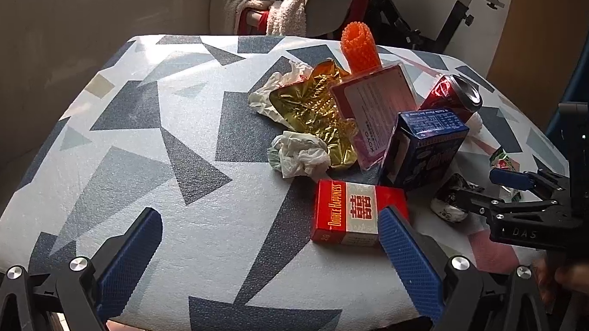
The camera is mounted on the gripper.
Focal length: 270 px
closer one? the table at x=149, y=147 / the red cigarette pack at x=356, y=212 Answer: The red cigarette pack
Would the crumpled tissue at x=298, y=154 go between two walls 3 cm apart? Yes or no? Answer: No
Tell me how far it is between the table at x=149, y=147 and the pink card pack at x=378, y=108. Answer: About 28.4 cm
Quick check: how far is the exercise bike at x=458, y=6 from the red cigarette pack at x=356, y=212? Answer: About 114.3 cm
